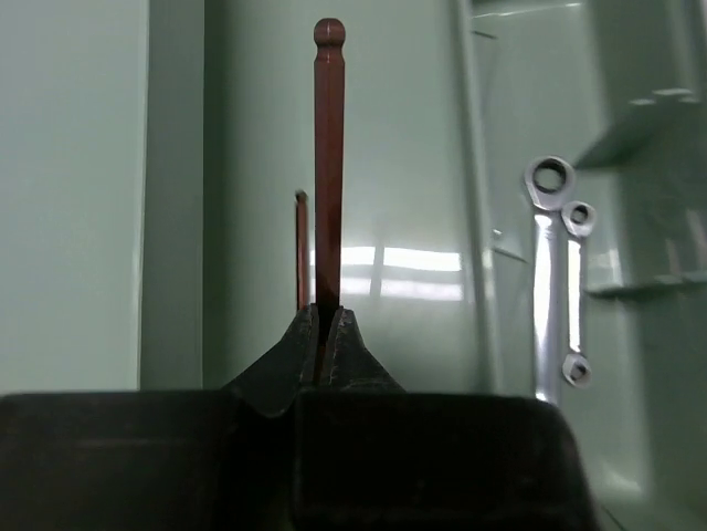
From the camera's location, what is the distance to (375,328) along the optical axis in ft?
1.131

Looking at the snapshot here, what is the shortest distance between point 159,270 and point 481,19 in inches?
13.08

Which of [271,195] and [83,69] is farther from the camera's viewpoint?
[271,195]

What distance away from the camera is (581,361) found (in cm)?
32.1

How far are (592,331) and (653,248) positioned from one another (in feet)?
0.248

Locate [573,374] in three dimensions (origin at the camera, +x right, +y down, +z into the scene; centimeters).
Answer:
(17.1, 7.8, 32.2)

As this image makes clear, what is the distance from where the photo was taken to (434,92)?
357 mm

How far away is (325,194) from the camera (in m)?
0.132

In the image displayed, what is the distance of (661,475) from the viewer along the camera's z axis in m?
0.294

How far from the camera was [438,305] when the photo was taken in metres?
0.337

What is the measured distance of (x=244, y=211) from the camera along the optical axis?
35.9 cm

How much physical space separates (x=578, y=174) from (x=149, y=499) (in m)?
0.370

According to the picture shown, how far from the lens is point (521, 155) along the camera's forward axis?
0.343m

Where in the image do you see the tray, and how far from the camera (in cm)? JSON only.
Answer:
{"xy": [409, 166], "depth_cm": 35.3}

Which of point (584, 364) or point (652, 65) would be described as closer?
point (652, 65)

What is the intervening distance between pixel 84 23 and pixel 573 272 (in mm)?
341

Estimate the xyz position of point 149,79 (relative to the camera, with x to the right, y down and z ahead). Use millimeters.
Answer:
(-86, -84, 189)

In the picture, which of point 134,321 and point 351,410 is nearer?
point 351,410

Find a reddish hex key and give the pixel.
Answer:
(328,166)
